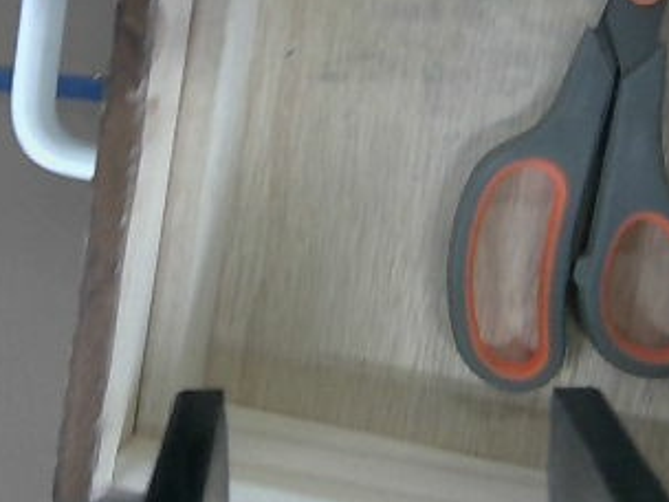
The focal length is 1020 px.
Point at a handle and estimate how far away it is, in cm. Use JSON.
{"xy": [518, 214], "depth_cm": 28.3}
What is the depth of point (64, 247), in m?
0.416
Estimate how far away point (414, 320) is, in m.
0.300
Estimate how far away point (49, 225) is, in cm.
41.6
